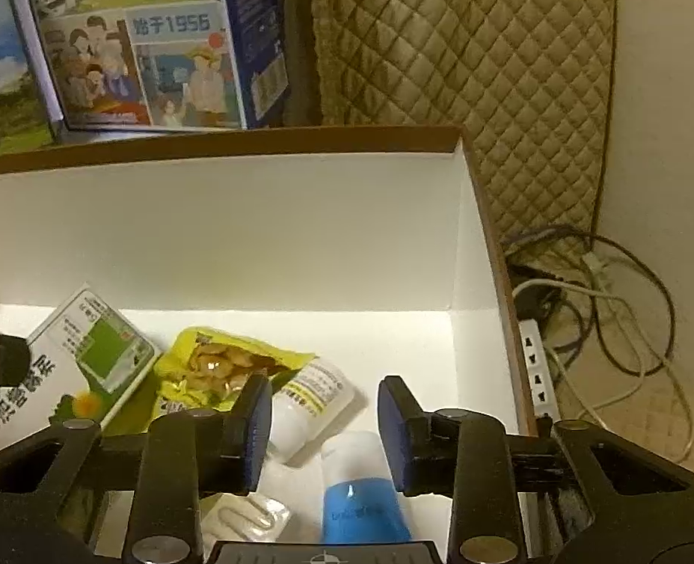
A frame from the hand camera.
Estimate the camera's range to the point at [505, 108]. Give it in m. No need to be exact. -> Roughly 0.64 metres
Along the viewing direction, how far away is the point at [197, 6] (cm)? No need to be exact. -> Roughly 40 centimetres
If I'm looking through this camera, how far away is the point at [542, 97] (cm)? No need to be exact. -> Roughly 65 centimetres
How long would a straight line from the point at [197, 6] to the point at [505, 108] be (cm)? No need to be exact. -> Roughly 40 centimetres
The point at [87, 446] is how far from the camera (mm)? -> Roughly 80 millimetres
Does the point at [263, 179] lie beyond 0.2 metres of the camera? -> Yes
